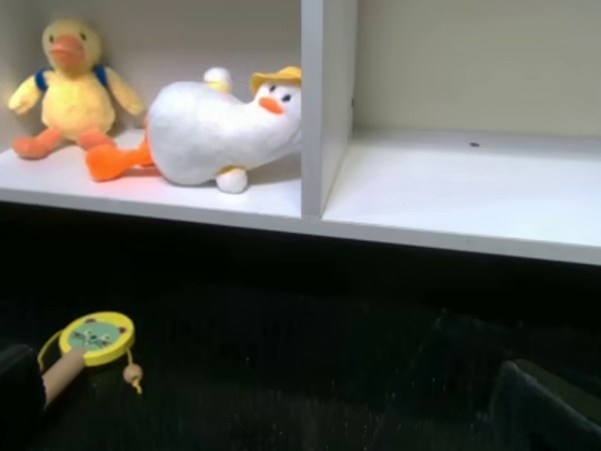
Moving straight along its axis, the tool tip reaches the level of the plush duck at [76, 82] after 368 millimeters.
To line the gripper up with the plush duck at [76, 82], it needs to move 187 millimeters to the left.
